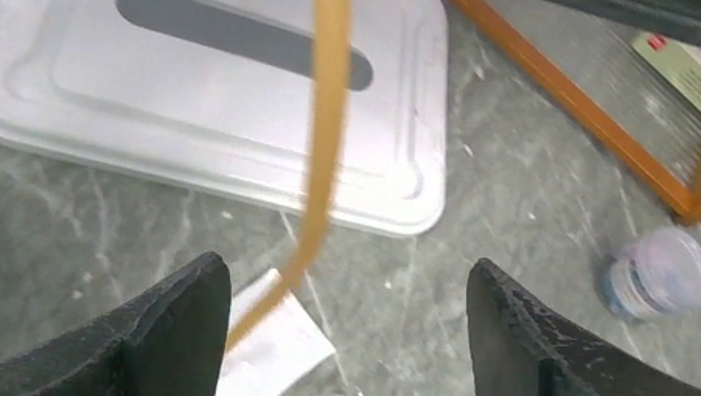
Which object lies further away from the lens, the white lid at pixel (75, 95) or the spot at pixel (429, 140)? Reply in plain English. the spot at pixel (429, 140)
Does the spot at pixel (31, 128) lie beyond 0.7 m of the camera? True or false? false
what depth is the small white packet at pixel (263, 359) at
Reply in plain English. Roughly 0.371 m.
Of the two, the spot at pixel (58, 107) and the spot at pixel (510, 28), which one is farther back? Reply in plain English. I'd go with the spot at pixel (510, 28).
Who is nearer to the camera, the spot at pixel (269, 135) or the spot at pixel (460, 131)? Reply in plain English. It looks like the spot at pixel (269, 135) is nearer.
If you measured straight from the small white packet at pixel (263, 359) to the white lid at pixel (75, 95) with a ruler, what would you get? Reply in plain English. Approximately 0.180 m.
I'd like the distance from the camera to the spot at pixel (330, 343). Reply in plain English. The spot at pixel (330, 343) sits about 0.388 m away.
